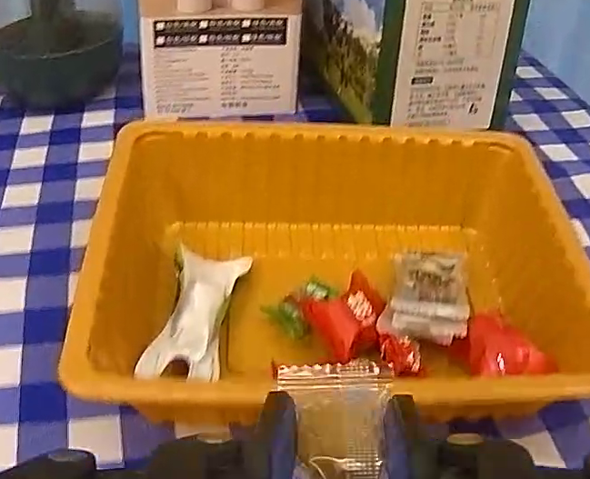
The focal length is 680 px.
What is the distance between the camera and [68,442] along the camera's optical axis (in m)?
0.325

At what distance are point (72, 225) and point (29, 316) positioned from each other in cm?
8.8

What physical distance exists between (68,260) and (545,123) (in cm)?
44.2

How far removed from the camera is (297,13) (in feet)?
1.760

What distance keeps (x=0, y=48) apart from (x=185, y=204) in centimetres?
25.8

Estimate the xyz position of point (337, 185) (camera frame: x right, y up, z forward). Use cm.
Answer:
(2.8, 3.6, 44.9)

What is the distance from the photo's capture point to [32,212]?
464 millimetres

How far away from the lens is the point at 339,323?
35.9 cm

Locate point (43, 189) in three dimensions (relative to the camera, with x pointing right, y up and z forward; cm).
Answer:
(-19.0, 3.7, 48.5)

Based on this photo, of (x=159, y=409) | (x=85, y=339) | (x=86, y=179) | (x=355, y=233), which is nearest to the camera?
(x=85, y=339)

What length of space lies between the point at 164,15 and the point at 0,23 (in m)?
0.155

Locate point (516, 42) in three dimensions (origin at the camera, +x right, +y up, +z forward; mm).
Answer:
(177, 160, 510)

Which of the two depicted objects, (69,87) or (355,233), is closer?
(355,233)

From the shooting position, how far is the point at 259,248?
1.453ft

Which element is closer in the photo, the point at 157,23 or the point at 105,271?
the point at 105,271

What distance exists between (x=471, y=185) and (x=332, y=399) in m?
0.338

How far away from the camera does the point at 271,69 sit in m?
0.565

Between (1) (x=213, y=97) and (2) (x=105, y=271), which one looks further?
(1) (x=213, y=97)

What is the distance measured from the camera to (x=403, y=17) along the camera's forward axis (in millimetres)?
471

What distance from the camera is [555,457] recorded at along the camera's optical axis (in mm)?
331

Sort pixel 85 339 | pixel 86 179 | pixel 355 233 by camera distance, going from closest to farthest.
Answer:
pixel 85 339, pixel 355 233, pixel 86 179

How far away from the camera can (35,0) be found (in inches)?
20.73

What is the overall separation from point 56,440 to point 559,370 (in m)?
0.271
